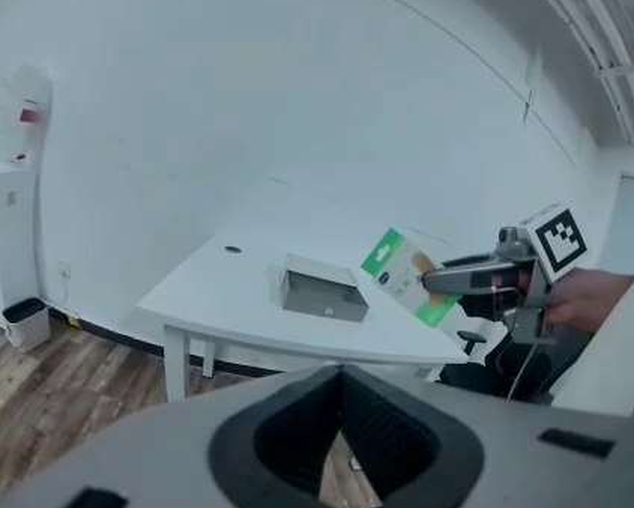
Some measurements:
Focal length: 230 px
Let me know the depth of the spot at pixel (353, 133). Roughly is fine. Don't use digits. thirty-four inches
The spot at pixel (284, 54) — depth? Roughly is fine. Don't use digits. twenty-nine inches
How far is the spot at pixel (251, 87) from where the picture was taken? Roughly is fine. Don't use digits. thirty inches
The spot at pixel (227, 185) is how far from the camera? Roughly is fine. Don't use digits. thirty-four inches
Check: the spot at pixel (352, 72) nearer than 21 inches to camera? nope
I'd like the distance from the camera to the spot at pixel (359, 227). Roughly is fine. Don't use digits. thirty-nine inches
Give the depth of the spot at pixel (184, 69) relative to the camera. Roughly is fine. Don't use digits. twenty-eight inches
